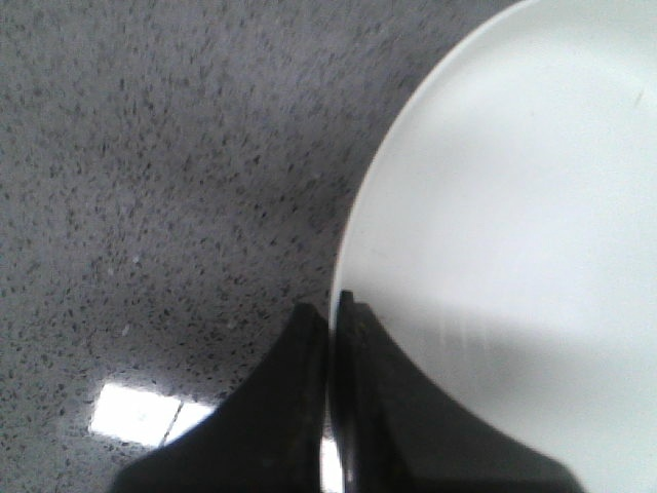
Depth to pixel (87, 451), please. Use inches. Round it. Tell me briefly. 8 inches from the camera.
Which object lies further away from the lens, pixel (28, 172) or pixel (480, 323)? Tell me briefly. Pixel (28, 172) is further.
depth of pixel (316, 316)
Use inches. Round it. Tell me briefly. It's about 5 inches away.
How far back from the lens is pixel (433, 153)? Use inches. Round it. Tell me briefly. 6 inches, roughly.
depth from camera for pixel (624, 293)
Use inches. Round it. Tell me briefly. It's roughly 7 inches from the lens.
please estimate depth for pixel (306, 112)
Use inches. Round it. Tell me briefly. The camera is 9 inches from pixel (306, 112).
